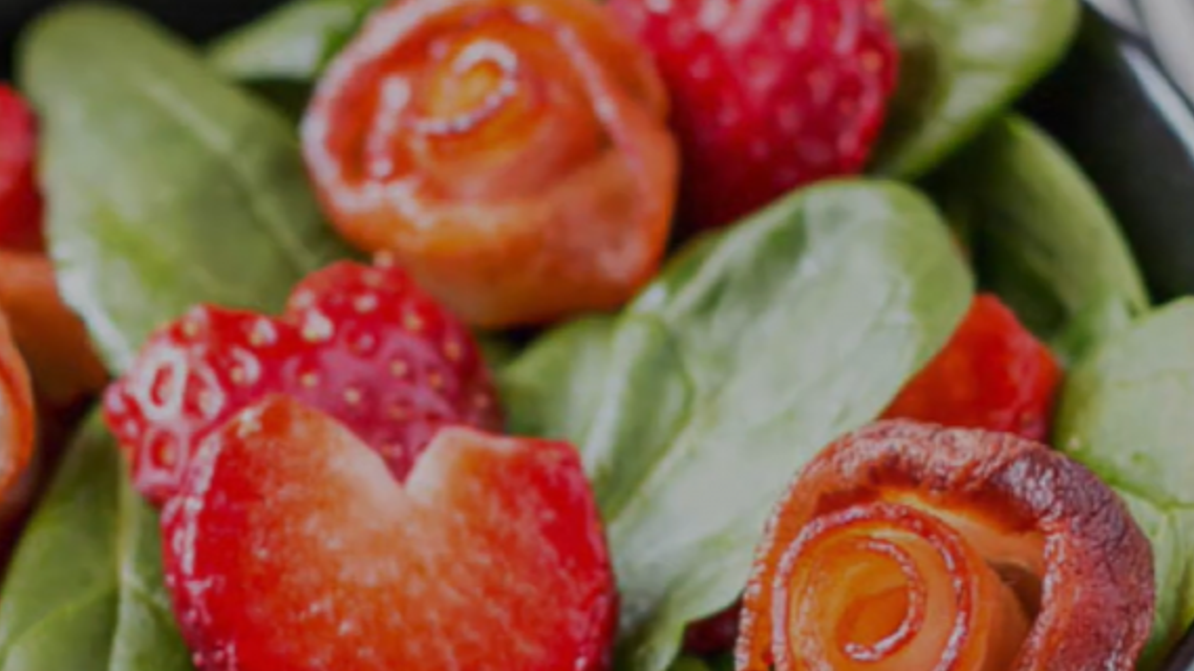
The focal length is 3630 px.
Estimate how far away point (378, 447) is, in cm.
28.7
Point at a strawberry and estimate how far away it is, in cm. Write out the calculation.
Pixel: (391, 583)
Opposite edges: (164, 546), (615, 628)
Size in the image = √((615 - 164)² + (628 - 546)²) = 458 px
True size ≈ 3.5 cm
Depth = focal length × true size / size in the image = 3630 × 3.5 / 458 = 27.7 cm
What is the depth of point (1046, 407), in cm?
29.6
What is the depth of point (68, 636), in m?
0.282
